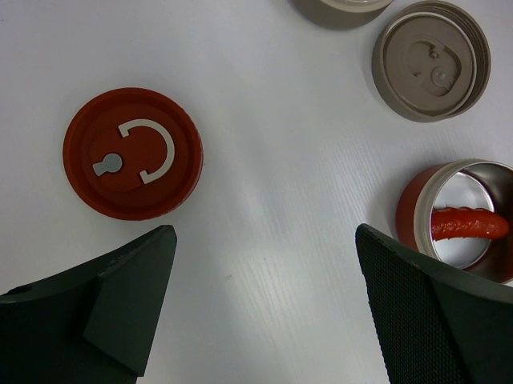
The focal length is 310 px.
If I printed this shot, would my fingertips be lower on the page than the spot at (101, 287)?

No.

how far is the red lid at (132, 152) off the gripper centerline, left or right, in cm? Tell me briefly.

It's 11.1 cm to the left.

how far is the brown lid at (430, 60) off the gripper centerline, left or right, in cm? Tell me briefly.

It's 16.9 cm to the right.

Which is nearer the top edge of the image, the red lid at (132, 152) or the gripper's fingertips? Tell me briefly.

The red lid at (132, 152) is closer to the top edge than the gripper's fingertips.

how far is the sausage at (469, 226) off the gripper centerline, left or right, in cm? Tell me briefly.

It's 18.8 cm to the right.

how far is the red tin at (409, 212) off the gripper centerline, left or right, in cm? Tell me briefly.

It's 13.3 cm to the right.

